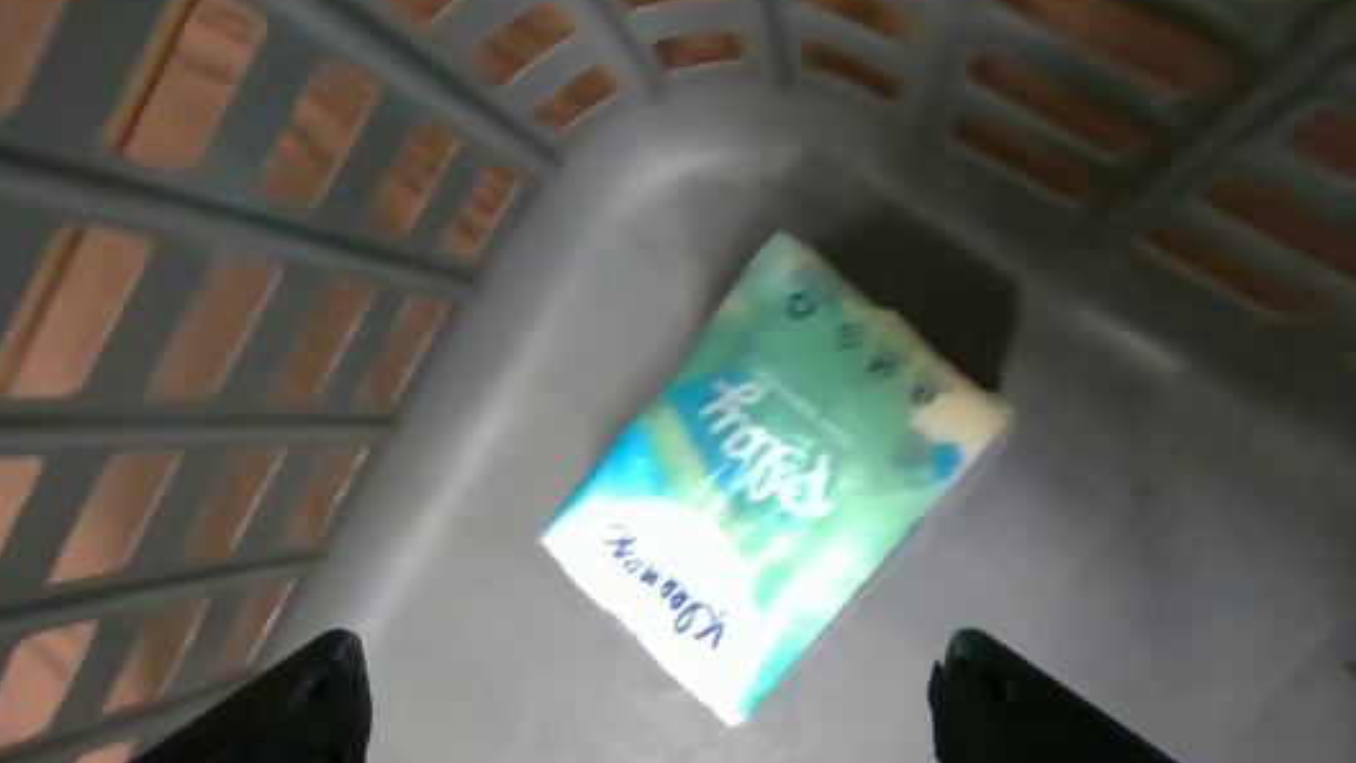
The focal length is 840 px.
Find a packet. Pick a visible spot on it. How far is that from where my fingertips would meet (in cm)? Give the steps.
Where the fingertips would meet: at (636, 679), depth ~ 9.5 cm
Packet: at (810, 432), depth ~ 14.1 cm
Ahead = object depth - fingertip depth = 14.1 - 9.5 = 4.6 cm
Right of the fingertips ~ 2.9 cm
Down from the fingertips ~ -2.5 cm
Total distance = sqrt(ahead**2 + right**2 + down**2) = sqrt(4.6**2 + 2.9**2 + (-2.5)**2) = 6.0 cm
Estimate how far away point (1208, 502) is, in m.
0.15
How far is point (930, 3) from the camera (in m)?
0.11
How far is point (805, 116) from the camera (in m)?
0.16
